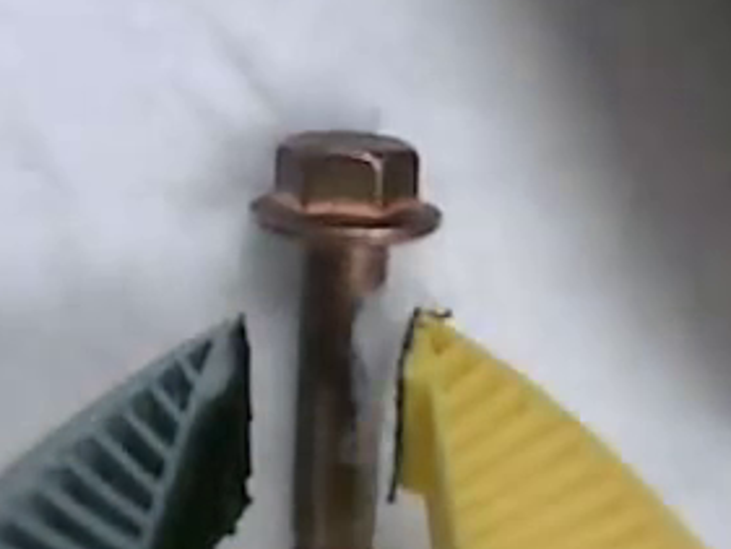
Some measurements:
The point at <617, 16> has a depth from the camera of 4.9 inches.
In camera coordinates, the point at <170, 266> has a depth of 5.0 inches.
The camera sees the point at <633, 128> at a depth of 5.0 inches.
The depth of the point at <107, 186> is 4.9 inches.
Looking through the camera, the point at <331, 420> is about 4.8 inches away.
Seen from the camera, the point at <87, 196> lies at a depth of 4.9 inches.
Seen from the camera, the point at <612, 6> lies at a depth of 4.9 inches.
